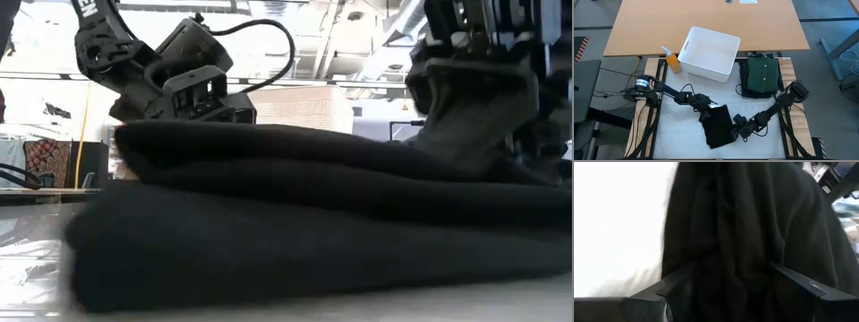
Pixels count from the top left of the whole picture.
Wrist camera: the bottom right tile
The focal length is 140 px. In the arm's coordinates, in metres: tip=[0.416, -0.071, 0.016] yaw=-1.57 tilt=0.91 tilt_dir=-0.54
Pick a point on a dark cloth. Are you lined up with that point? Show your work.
Dark cloth: at (752, 238)
Spot straight below the gripper: (731, 268)
Error right in the image ≈ 0.002 m
Error up in the image ≈ 0.017 m
Image right, in the arm's axes = (cos(yaw), sin(yaw)) = (cos(-1.57), sin(-1.57)) = (0.001, -1.000)
Image up, in the arm's axes = (-sin(yaw), cos(yaw)) = (1.000, 0.001)
Move = error right × image right + error up × image up = 0.002 × (0.001, -1.000) + 0.017 × (1.000, 0.001) = (0.017, -0.002) m
New position = tip + move = (0.416, -0.071) + (0.017, -0.002) = (0.433, -0.073) m
Length of the move = √(0.017² + (-0.002)²) = 0.017 m
Lined up (within 0.02 m)? 0.017 < 0.02, so yes
